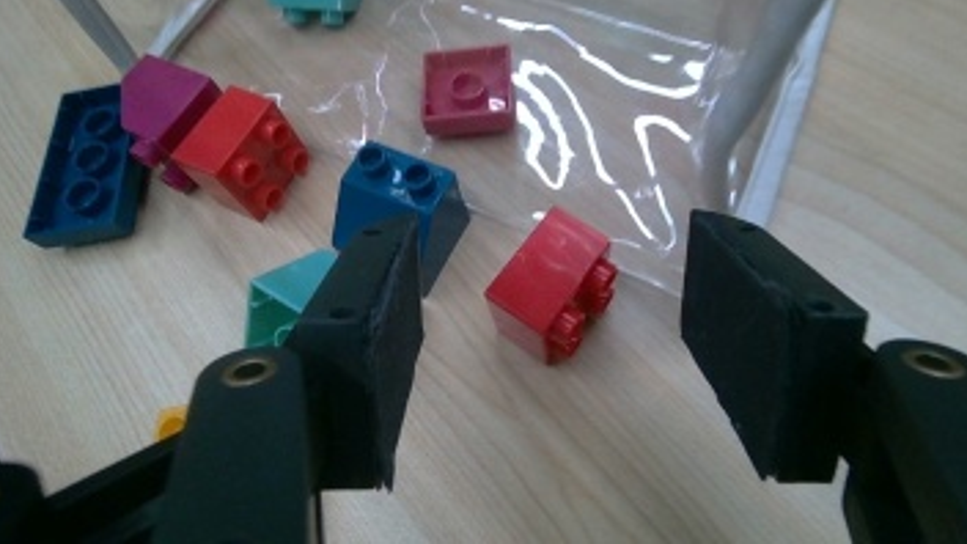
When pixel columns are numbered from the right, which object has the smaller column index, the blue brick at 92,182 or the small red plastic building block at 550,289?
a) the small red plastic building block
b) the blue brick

a

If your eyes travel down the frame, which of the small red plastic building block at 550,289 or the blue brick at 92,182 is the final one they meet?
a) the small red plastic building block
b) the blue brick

a

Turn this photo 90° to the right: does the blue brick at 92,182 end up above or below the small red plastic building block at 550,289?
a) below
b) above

b

